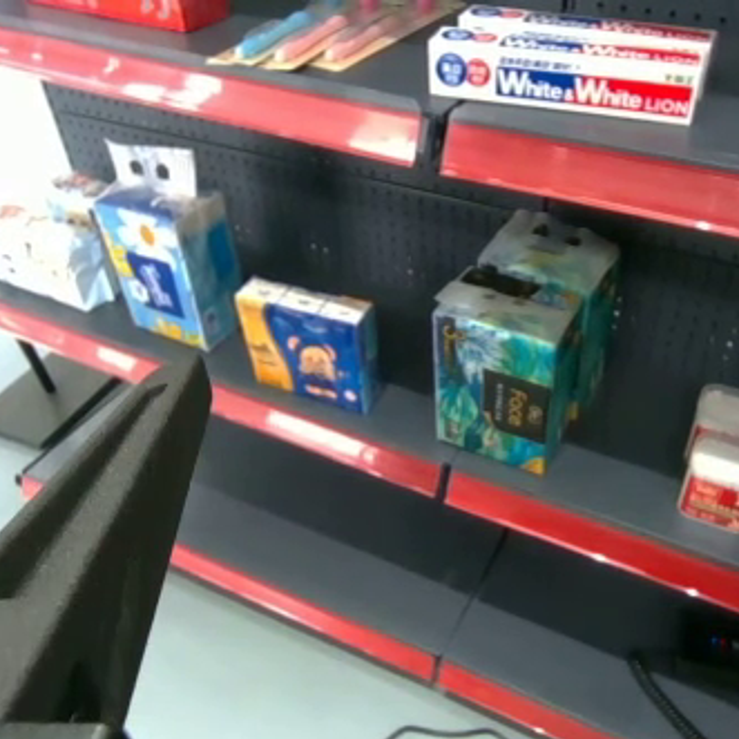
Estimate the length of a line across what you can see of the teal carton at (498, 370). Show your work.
Physical size ≈ 19.0 cm
Opposite edges: (482, 453), (517, 281)
Size in pixels = √((517 - 482)² + (453 - 281)²) = 176 px
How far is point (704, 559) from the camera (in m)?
0.716
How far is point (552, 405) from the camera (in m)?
0.730
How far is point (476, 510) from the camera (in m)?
0.797
